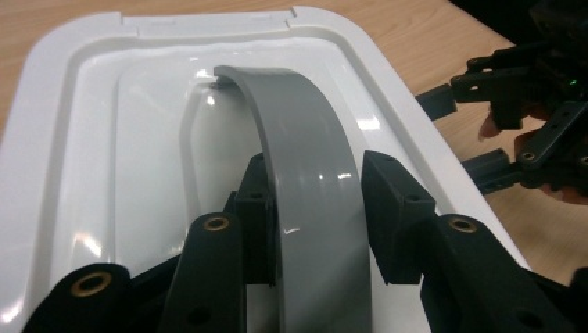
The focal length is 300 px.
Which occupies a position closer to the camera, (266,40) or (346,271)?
(346,271)

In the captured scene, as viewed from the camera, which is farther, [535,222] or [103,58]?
[535,222]

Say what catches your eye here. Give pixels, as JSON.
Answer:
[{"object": "curved grey handle", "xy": [304, 139]}, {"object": "white lid", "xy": [90, 139]}]

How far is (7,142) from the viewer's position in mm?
112

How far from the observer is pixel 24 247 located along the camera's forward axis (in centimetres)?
9.7

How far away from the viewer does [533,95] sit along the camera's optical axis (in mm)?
190

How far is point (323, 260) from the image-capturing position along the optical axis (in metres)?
0.075

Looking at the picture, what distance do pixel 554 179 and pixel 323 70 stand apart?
0.433 ft

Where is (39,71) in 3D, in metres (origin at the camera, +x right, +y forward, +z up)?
(-0.110, 0.129, 0.041)

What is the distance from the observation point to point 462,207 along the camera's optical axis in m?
0.134

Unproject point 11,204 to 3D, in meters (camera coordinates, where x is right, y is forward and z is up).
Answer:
(-0.096, 0.102, -0.013)

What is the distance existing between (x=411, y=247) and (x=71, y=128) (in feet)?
0.460

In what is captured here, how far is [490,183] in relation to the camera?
163 mm

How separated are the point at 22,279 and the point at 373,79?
0.573ft

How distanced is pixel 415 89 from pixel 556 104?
201 millimetres

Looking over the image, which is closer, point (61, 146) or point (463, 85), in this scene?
point (61, 146)

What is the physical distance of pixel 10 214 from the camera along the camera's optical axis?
10.0cm

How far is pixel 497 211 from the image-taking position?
273 mm
